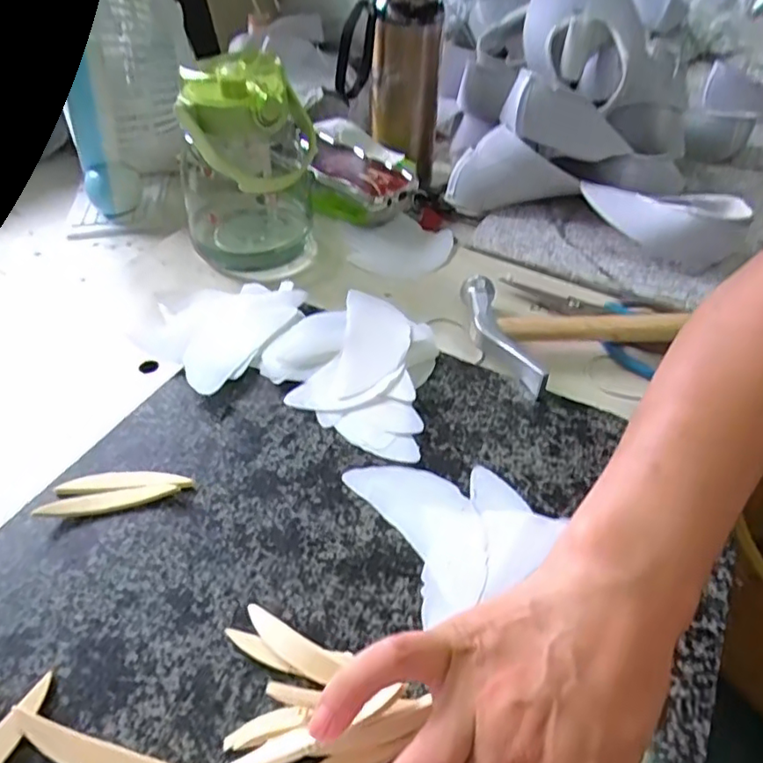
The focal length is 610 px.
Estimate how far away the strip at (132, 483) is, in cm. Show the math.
Edge pixels: (54, 487), (193, 479)
Real span ≈ 8.6 cm
Span in the image = √((193 − 54)² + (487 − 479)²) = 139 px
Distance from the camera = focal length × real span / span in the image = 610 × 8.6 / 139 = 37.7 cm
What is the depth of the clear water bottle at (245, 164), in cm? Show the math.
Edge pixels: (238, 51), (260, 280)
Real span ≈ 21.0 cm
Span in the image = √((260 − 238)² + (280 − 51)²) = 230 px
Distance from the camera = focal length × real span / span in the image = 610 × 21.0 / 230 = 55.7 cm
